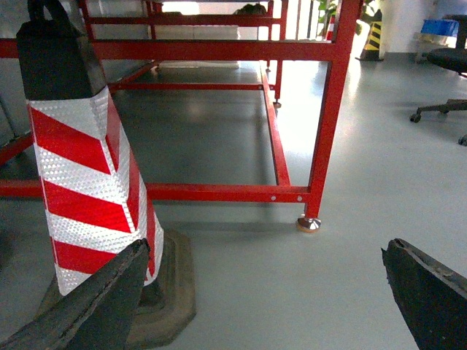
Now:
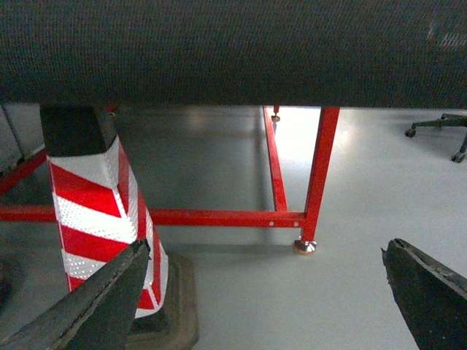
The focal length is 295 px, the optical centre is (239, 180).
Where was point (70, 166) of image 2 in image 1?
[52, 112]
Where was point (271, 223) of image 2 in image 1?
[273, 197]
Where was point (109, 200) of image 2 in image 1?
[97, 153]
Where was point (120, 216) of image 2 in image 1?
[108, 172]
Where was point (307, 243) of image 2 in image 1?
[311, 220]
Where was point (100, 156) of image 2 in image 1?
[86, 101]
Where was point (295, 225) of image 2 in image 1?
[299, 200]
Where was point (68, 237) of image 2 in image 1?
[51, 195]
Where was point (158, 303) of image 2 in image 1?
[152, 275]
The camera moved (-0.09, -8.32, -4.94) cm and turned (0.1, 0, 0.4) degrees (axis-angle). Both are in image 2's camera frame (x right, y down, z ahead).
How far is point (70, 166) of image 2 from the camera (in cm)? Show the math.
In image 1: (52, 112)
Lens distortion: small
Without the rotation = (52, 112) rotated by (-0.1, 0, -0.4) degrees = (52, 114)
Shift in y = 114 - 166 = -52 px
Pixels from centre = 114 - 180 = -66 px
Depth = (focal length * move down - pixels from centre * move ahead) / shift = (295 * (-8.32) - (-66) * (-4.94)) / (-52) = (-2454.4 - 326.04) / (-52) = -2780.44 / (-52) = 53.5 cm
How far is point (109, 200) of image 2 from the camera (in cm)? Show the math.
In image 1: (97, 153)
Lens distortion: small
Without the rotation = (97, 153) rotated by (-0.1, 0, -0.4) degrees = (97, 155)
Shift in y = 155 - 200 = -45 px
Pixels from centre = 155 - 180 = -25 px
Depth = (focal length * move down - pixels from centre * move ahead) / shift = (295 * (-8.32) - (-25) * (-4.94)) / (-45) = (-2454.4 - 123.5) / (-45) = -2577.9 / (-45) = 57.3 cm
